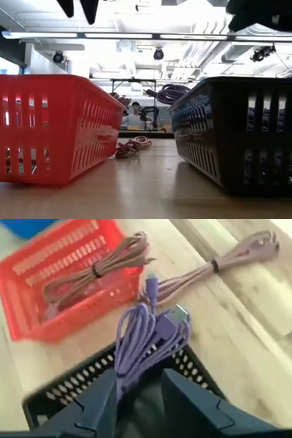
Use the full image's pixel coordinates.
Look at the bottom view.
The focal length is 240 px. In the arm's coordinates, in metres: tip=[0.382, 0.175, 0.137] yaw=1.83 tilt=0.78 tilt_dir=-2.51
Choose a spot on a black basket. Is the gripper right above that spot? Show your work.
Black basket: at (72, 388)
Going straight down, the gripper lands at: (181, 404)
Error right in the image ≈ -0.099 m
Error up in the image ≈ 0.015 m
Image right, in the arm's axes = (cos(yaw), sin(yaw)) = (cos(1.83), sin(1.83)) = (-0.256, 0.967)
Image up, in the arm's axes = (-sin(yaw), cos(yaw)) = (-0.967, -0.256)
Move = error right × image right + error up × image up = -0.099 × (-0.256, 0.967) + 0.015 × (-0.967, -0.256) = (0.011, -0.100) m
Goal = tip + move = (0.382, 0.175) + (0.011, -0.100) = (0.393, 0.075) m
Length of the move = √(0.011² + (-0.100)²) = 0.101 m
Lined up (within 0.02 m)? 0.101 ≥ 0.02, so no
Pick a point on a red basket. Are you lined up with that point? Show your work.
Red basket: at (41, 299)
Going straight down, the gripper lands at: (181, 404)
Error right in the image ≈ -0.170 m
Error up in the image ≈ 0.139 m
Image right, in the arm's axes = (cos(yaw), sin(yaw)) = (cos(1.83), sin(1.83)) = (-0.256, 0.967)
Image up, in the arm's axes = (-sin(yaw), cos(yaw)) = (-0.967, -0.256)
Move = error right × image right + error up × image up = -0.170 × (-0.256, 0.967) + 0.139 × (-0.967, -0.256) = (-0.091, -0.200) m
Goal = tip + move = (0.382, 0.175) + (-0.091, -0.200) = (0.291, -0.025) m
Length of the move = √((-0.091)² + (-0.200)²) = 0.220 m
Lined up (within 0.02 m)? 0.220 ≥ 0.02, so no
